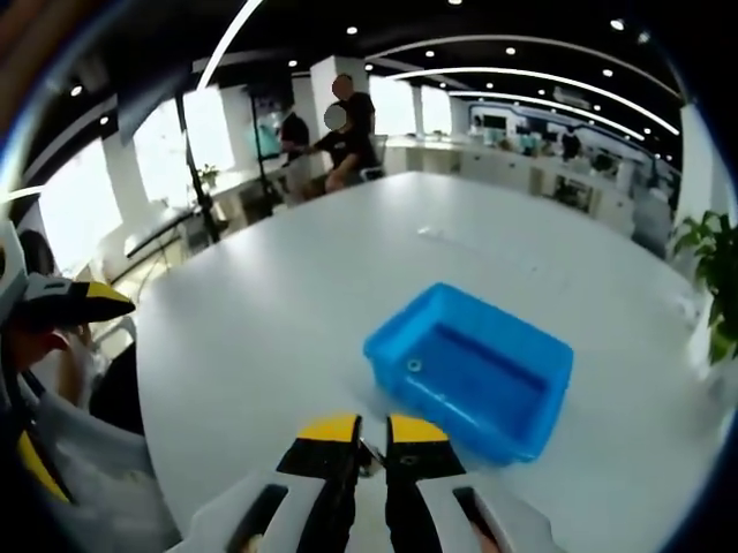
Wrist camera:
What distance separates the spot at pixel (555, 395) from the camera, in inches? About 5.9in.
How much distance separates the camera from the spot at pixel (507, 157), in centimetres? The spot at pixel (507, 157) sits about 175.0cm away.
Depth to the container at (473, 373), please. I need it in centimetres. 23.1cm.
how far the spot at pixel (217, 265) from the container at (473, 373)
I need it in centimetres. approx 54.3cm
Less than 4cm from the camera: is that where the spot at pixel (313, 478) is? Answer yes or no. no
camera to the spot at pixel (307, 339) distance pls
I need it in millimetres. 290mm from the camera.
